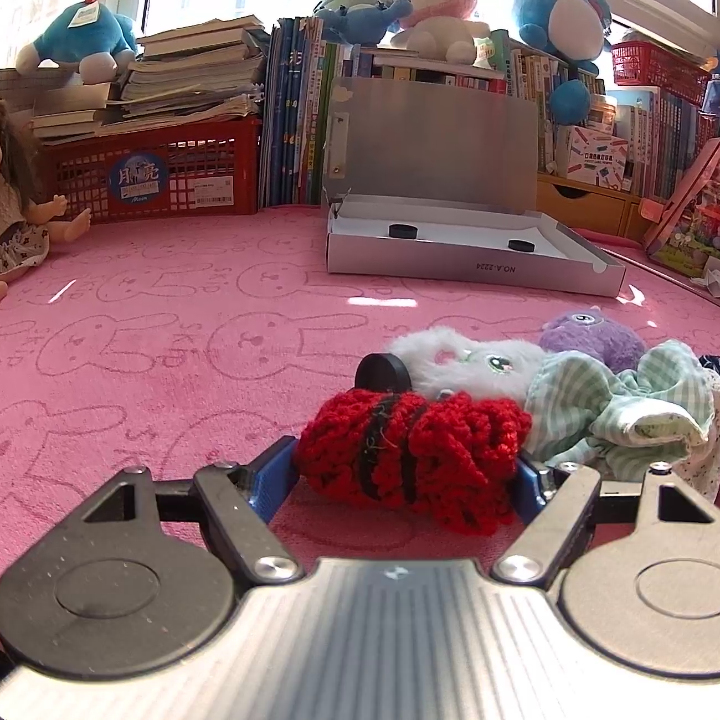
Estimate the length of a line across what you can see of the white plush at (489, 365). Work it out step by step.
Actual span ~ 6.0 cm
Edges: (402, 360), (538, 369)
Apparent span = sqrt((538 - 402)**2 + (369 - 360)**2) = 136 px
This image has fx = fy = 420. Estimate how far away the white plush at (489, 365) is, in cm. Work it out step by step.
Distance from the camera = focal length * actual span / apparent span = 420 * 6.0 / 136 = 18.5 cm
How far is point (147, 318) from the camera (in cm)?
26.0
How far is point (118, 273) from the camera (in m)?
0.33
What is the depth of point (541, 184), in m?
0.61
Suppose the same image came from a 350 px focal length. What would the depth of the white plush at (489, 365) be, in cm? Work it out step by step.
Distance from the camera = focal length * actual span / apparent span = 350 * 6.0 / 136 = 15.4 cm
